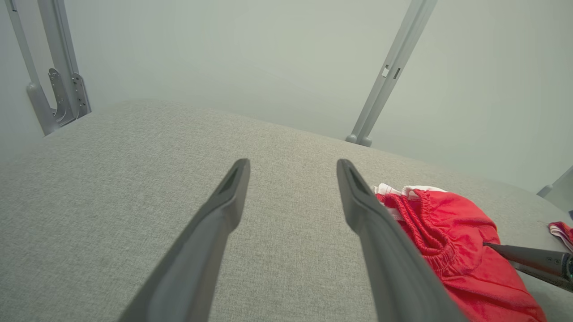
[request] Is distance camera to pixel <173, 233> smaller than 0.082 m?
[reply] no
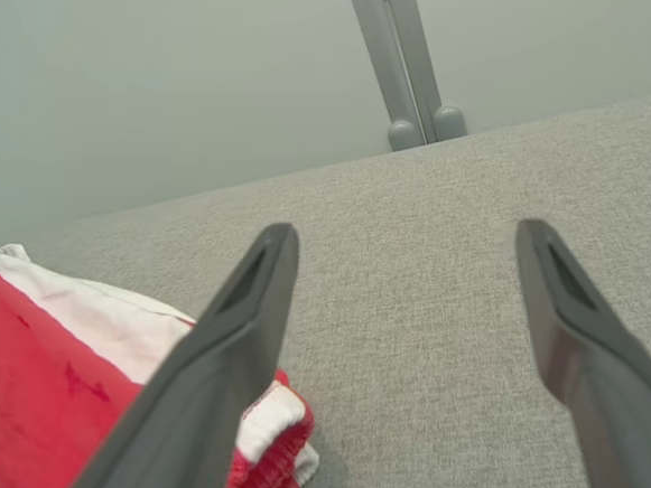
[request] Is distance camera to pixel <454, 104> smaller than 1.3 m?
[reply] yes
